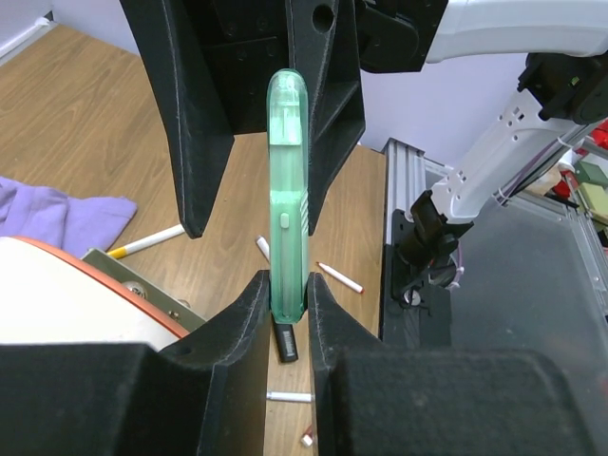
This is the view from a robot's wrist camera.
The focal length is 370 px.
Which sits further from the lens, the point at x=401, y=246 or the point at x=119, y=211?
The point at x=401, y=246.
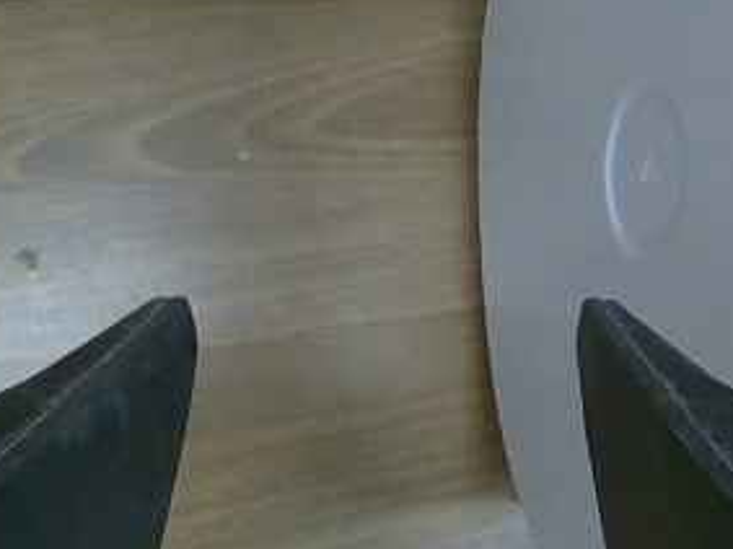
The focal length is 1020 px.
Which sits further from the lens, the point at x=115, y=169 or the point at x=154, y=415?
The point at x=115, y=169.
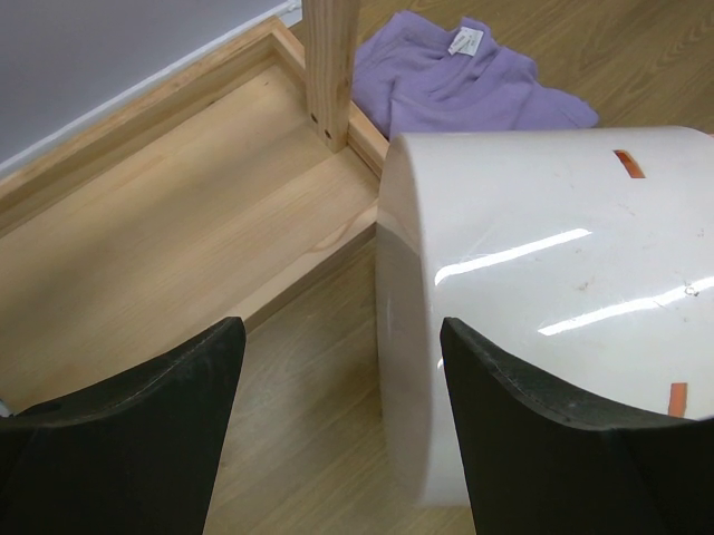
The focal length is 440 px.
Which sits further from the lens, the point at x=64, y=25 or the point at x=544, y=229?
The point at x=64, y=25.
